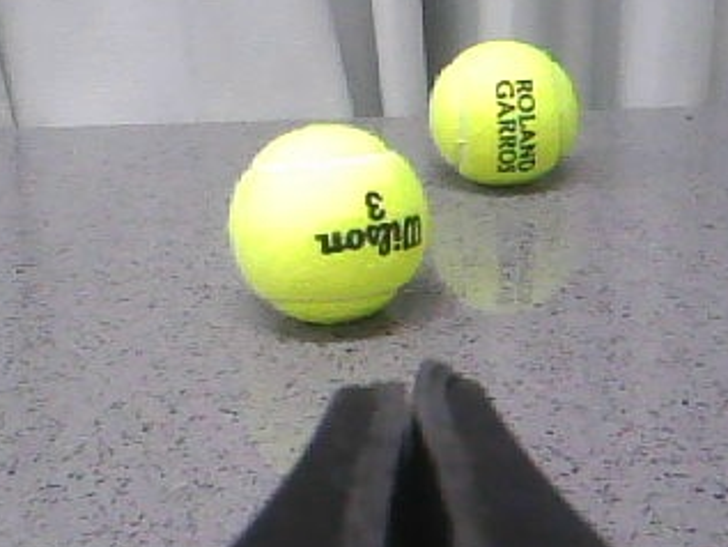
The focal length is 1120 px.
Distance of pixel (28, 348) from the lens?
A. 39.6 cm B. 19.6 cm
A
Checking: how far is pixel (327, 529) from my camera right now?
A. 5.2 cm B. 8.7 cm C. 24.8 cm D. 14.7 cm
B
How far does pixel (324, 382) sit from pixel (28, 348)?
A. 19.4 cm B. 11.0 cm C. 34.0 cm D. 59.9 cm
B
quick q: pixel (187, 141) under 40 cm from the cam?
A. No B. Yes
A
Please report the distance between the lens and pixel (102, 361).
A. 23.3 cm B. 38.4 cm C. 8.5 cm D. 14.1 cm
B
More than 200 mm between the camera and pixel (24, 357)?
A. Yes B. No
A
